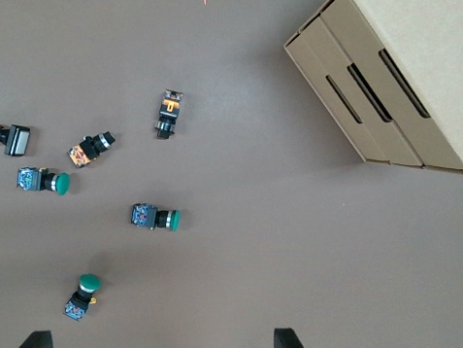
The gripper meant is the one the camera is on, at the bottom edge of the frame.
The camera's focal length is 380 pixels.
- Image up/down needed from the gripper's centerline for the cardboard boxes at [399, 61]: up
- lateral correction for the cardboard boxes at [399, 61]: right
